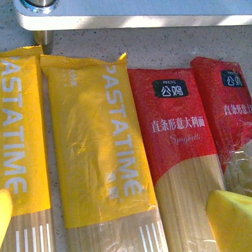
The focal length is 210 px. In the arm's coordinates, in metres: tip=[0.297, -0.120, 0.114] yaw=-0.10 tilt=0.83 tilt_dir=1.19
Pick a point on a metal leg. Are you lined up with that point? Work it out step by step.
Metal leg: pixel (43, 37)
Where the gripper would land, going straight down: (79, 197)
Offset right in the picture ~ -0.042 m
Offset up in the picture ~ 0.142 m
Picture right, in the arm's axes = (cos(yaw), sin(yaw)) = (cos(-0.10), sin(-0.10)) = (0.995, -0.100)
Picture up, in the arm's axes = (-sin(yaw), cos(yaw)) = (0.100, 0.995)
Move = offset right * picture right + offset up * picture up = -0.042 * (0.995, -0.100) + 0.142 * (0.100, 0.995) = (-0.028, 0.145) m
New position = tip + move = (0.297, -0.120) + (-0.028, 0.145) = (0.269, 0.025) m
Length of the move = sqrt((-0.028)**2 + 0.145**2) = 0.148 m
Lined up (within 0.02 m)? 0.148 >= 0.02, so no
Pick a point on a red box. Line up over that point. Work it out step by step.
Red box: pixel (179, 142)
Where the gripper would land, going straight down: (79, 197)
Offset right in the picture ~ 0.093 m
Offset up in the picture ~ 0.051 m
Picture right, in the arm's axes = (cos(yaw), sin(yaw)) = (cos(-0.10), sin(-0.10)) = (0.995, -0.100)
Picture up, in the arm's axes = (-sin(yaw), cos(yaw)) = (0.100, 0.995)
Move = offset right * picture right + offset up * picture up = 0.093 * (0.995, -0.100) + 0.051 * (0.100, 0.995) = (0.098, 0.041) m
New position = tip + move = (0.297, -0.120) + (0.098, 0.041) = (0.395, -0.079) m
Length of the move = sqrt(0.098**2 + 0.041**2) = 0.106 m
Lined up before the move (within 0.02 m)? 0.106 >= 0.02, so no
